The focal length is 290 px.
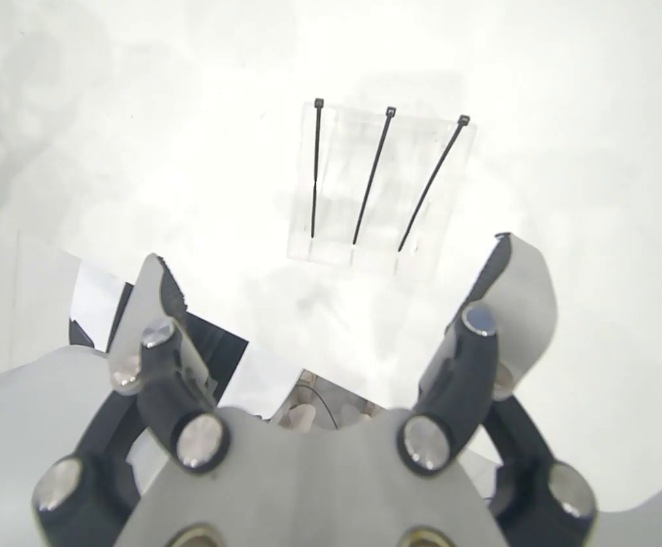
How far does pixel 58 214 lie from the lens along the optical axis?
0.816 ft

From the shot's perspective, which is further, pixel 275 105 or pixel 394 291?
pixel 394 291

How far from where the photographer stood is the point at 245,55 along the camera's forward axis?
0.18 m

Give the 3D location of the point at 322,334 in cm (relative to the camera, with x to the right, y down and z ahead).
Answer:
(-0.7, 5.0, 25.7)

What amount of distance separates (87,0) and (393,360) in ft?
1.14

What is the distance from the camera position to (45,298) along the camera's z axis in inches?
44.49

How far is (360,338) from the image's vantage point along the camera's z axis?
0.25 metres

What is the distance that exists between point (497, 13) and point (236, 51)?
166 millimetres

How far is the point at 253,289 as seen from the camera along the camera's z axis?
250 mm

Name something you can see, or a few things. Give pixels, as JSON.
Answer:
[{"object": "clear holder", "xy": [345, 186]}]

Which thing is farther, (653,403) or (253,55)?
(653,403)

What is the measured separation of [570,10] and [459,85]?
68 millimetres

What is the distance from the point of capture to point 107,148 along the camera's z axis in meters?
0.22

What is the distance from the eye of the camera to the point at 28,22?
0.19m

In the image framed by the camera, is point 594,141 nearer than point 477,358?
No

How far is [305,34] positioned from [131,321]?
192mm

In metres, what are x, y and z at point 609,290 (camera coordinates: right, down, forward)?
(0.200, 0.011, 0.207)

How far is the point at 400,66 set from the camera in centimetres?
17.0
